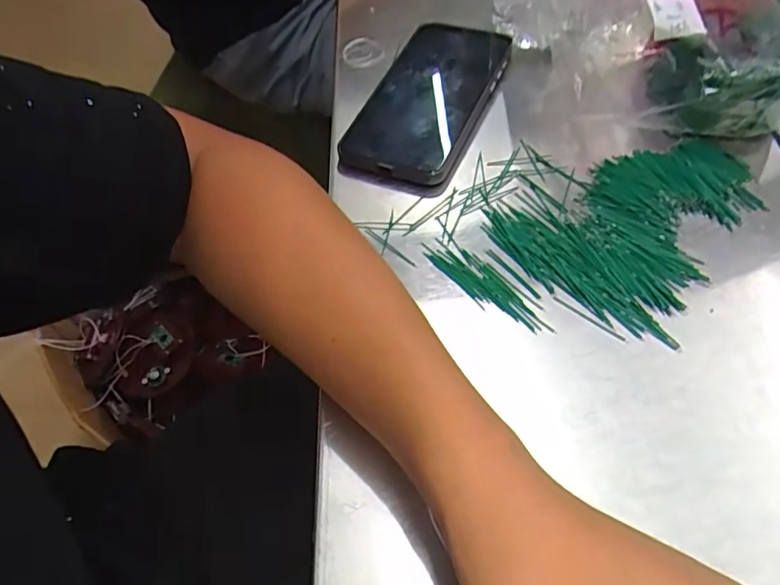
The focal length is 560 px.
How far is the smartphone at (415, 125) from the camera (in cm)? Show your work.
Edge pixels: (460, 27), (386, 181)
Real size parallel to the image plane ≈ 12.4 cm
Size in the image = sqrt((460 - 386)^2 + (181 - 27)^2) = 171 px
Distance from the camera = focal length * real size / size in the image = 560 * 12.4 / 171 = 40.6 cm
